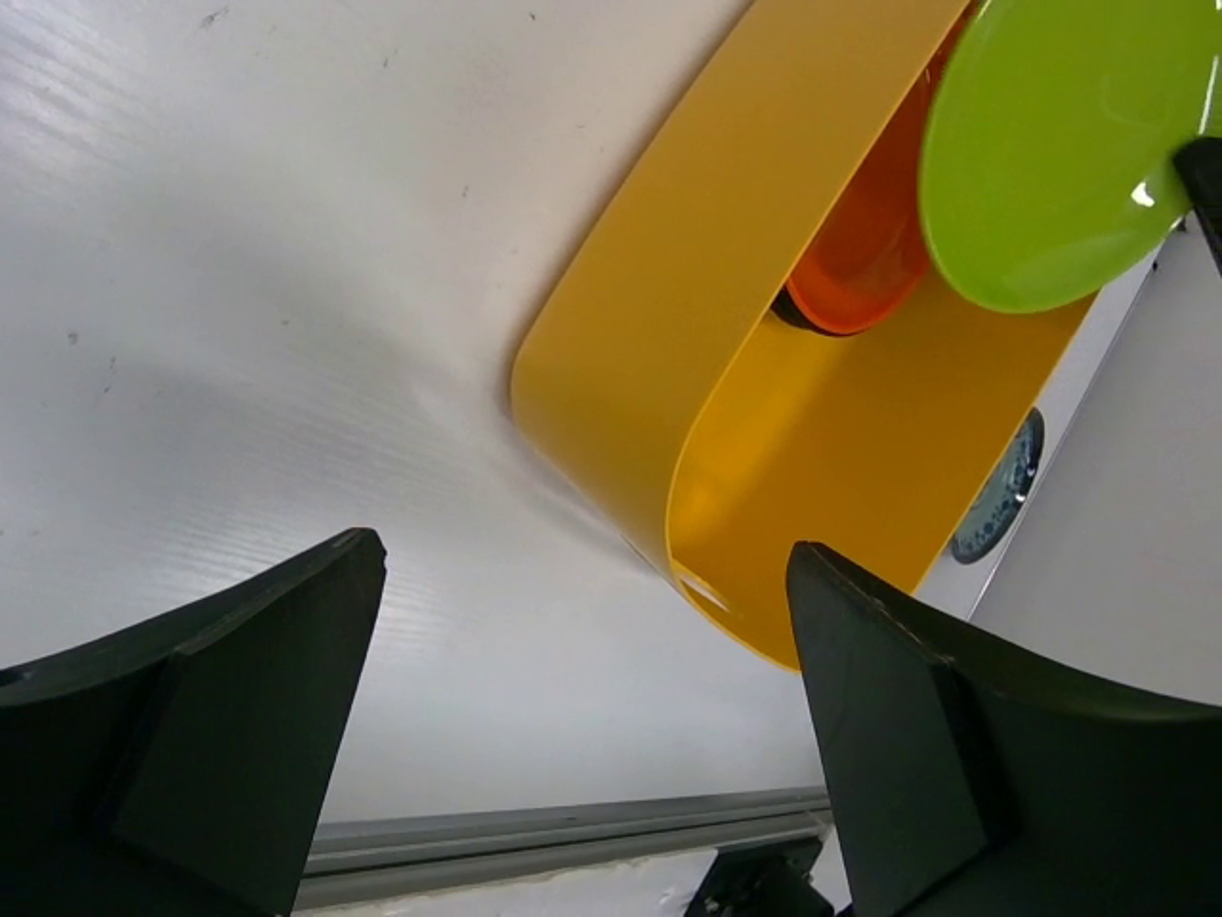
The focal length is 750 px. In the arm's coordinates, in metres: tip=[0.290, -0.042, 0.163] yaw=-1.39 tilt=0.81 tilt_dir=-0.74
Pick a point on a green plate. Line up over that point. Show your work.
Green plate: at (1066, 104)
Going straight down, the gripper lands at: (308, 370)
Error right in the picture ≈ 0.245 m
Error up in the picture ≈ 0.085 m
Picture right, in the arm's axes = (cos(yaw), sin(yaw)) = (cos(-1.39), sin(-1.39)) = (0.180, -0.984)
Picture up, in the arm's axes = (-sin(yaw), cos(yaw)) = (0.984, 0.180)
Move = error right * picture right + error up * picture up = 0.245 * (0.180, -0.984) + 0.085 * (0.984, 0.180) = (0.128, -0.226) m
Target = tip + move = (0.290, -0.042) + (0.128, -0.226) = (0.418, -0.268) m
Distance to move = sqrt(0.128^2 + (-0.226)^2) = 0.260 m
Lined up before the move (within 0.02 m)? 0.260 >= 0.02, so no
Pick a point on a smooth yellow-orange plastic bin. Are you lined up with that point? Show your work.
Smooth yellow-orange plastic bin: at (732, 434)
Going straight down, the gripper lands at: (308, 370)
Error right in the picture ≈ 0.219 m
Error up in the picture ≈ -0.079 m
Picture right, in the arm's axes = (cos(yaw), sin(yaw)) = (cos(-1.39), sin(-1.39)) = (0.180, -0.984)
Picture up, in the arm's axes = (-sin(yaw), cos(yaw)) = (0.984, 0.180)
Move = error right * picture right + error up * picture up = 0.219 * (0.180, -0.984) + (-0.079) * (0.984, 0.180) = (-0.038, -0.230) m
Target = tip + move = (0.290, -0.042) + (-0.038, -0.230) = (0.252, -0.272) m
Distance to move = sqrt((-0.038)^2 + (-0.230)^2) = 0.233 m
Lined up (within 0.02 m)? 0.233 >= 0.02, so no
